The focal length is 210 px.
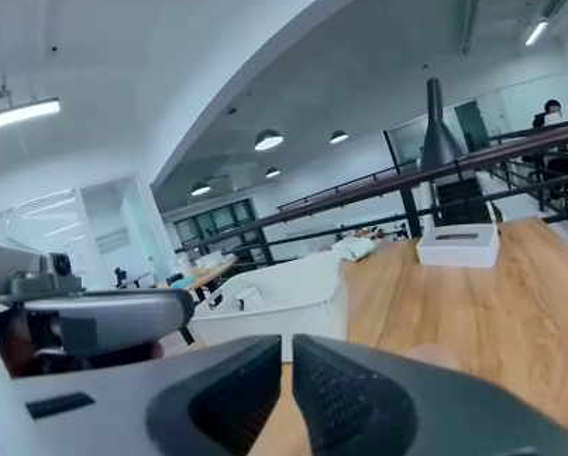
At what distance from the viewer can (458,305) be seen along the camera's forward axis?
347 mm

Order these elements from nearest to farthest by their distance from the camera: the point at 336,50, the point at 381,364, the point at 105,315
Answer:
the point at 381,364, the point at 105,315, the point at 336,50

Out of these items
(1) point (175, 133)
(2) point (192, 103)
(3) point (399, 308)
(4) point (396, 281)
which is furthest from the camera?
(1) point (175, 133)

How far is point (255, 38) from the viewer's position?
1239 millimetres

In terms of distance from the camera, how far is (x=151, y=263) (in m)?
3.65

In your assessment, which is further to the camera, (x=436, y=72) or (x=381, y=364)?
(x=436, y=72)

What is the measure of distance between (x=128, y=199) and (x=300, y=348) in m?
4.37

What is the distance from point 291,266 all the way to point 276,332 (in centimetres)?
24.5

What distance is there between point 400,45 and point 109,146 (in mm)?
5489

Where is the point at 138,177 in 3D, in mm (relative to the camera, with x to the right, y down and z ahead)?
(-2306, -807, 2960)

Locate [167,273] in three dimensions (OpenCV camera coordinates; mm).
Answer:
(-1960, 755, 3268)

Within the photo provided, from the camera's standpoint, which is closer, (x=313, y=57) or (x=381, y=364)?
(x=381, y=364)

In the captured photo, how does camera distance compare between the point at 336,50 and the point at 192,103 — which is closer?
the point at 192,103

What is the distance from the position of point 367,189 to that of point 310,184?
577.8 cm

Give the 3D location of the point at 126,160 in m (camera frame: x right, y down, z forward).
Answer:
(-2.479, -1.063, 2.821)

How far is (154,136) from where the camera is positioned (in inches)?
103.09

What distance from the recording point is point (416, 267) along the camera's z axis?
1.852ft

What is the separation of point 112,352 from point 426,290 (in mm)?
574

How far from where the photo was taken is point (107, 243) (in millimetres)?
3574

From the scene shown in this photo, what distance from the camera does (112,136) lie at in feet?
8.68

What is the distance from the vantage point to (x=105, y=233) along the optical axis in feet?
11.62

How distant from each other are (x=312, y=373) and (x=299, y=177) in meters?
7.00

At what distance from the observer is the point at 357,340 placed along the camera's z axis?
1.284ft
